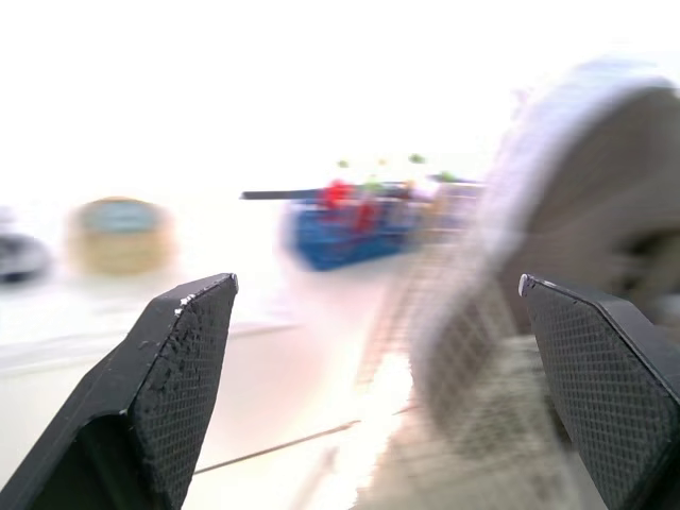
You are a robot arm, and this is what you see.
what is distance of the spot at (x=618, y=422) to the camera
[mm] Digits only. 68
What depth would a depth sensor at the camera report for the spot at (x=652, y=414), in mm? Digits only. 61
In this picture, how far from the camera is the spot at (x=656, y=334), in mm? Digits only. 69
Give me the depth of the spot at (x=152, y=437). [mm] Digits only. 62
depth from camera for the spot at (x=366, y=218)
[mm] Digits only. 553
What distance separates the spot at (x=152, y=437) from the spot at (x=652, y=414), in mm? Digits only. 74
How far into the scene is the spot at (x=179, y=288), counting from the camera, in mm? Digits only. 87
